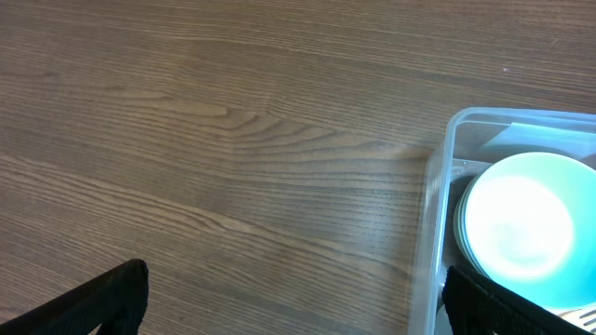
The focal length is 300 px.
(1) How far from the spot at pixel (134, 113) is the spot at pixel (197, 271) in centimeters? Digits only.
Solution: 21.2
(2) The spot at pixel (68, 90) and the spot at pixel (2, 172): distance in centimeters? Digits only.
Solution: 13.2
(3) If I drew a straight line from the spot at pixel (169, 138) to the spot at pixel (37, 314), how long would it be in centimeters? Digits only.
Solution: 32.8
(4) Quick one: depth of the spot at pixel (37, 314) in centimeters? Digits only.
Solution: 6.0
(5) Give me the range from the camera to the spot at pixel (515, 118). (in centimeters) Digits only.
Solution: 22.5
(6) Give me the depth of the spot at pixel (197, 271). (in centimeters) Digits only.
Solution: 32.6
